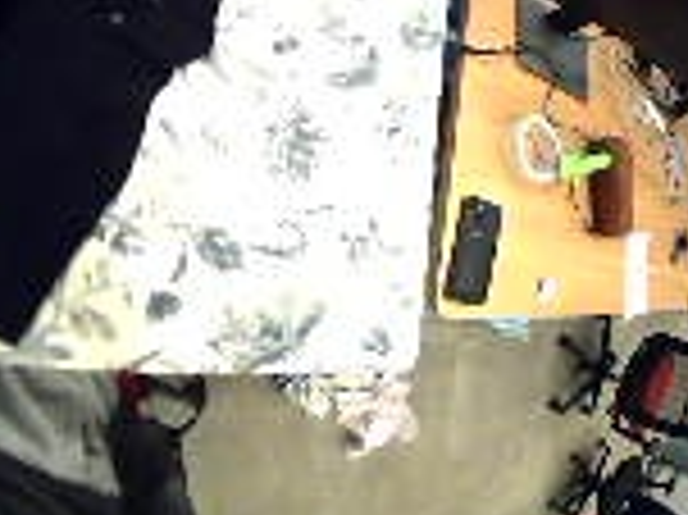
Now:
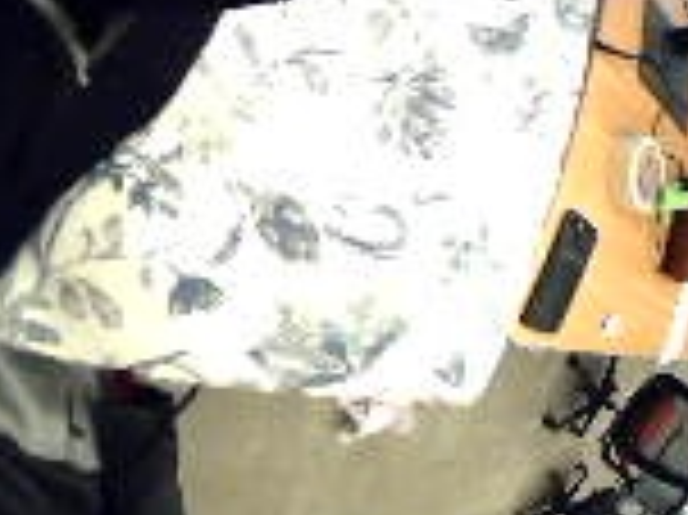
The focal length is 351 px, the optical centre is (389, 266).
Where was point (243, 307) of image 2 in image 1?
[198, 310]
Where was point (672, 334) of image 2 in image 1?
[628, 289]
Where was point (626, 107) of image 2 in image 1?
[510, 95]
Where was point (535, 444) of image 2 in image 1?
[546, 430]
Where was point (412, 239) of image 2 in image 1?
[313, 241]
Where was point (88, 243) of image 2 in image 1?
[87, 282]
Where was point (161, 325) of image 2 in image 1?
[143, 332]
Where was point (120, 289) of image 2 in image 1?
[113, 310]
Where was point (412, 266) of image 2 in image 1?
[318, 261]
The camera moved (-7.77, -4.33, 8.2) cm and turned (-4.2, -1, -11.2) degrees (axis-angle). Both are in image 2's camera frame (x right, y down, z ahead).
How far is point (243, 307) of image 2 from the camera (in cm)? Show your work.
Same point in image 1: (198, 310)
Lens distortion: too large to triangulate
Depth by eye ≈ 22.5 cm
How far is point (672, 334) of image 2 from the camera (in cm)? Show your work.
Same point in image 1: (628, 289)
Lens distortion: too large to triangulate
Depth by eye ≈ 63.7 cm
